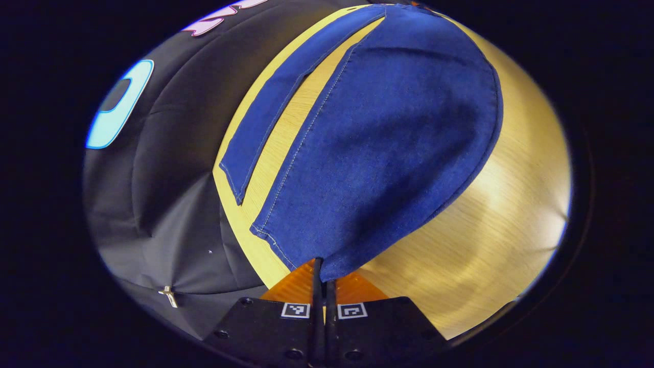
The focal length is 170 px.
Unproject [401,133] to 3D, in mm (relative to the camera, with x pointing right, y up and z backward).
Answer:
(50, 41, -96)

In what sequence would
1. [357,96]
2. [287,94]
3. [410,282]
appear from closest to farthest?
[410,282]
[357,96]
[287,94]

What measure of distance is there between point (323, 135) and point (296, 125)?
63 mm

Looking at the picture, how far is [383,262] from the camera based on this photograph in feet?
0.326

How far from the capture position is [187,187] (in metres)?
0.369

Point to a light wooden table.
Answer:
[490,224]

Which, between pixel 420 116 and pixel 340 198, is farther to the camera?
pixel 340 198

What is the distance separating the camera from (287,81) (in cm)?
21.4

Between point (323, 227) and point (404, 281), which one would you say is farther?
point (323, 227)

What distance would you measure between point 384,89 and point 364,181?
0.285 feet

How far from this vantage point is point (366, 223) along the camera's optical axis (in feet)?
0.347

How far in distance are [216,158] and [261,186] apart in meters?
0.357

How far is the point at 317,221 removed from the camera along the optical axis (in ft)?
0.437

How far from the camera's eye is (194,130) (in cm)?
30.6

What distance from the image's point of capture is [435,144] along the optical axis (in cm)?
8.0

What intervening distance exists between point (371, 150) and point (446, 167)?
5.4cm

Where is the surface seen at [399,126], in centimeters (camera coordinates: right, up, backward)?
(5.0, 4.7, -9.7)

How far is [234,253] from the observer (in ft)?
1.363
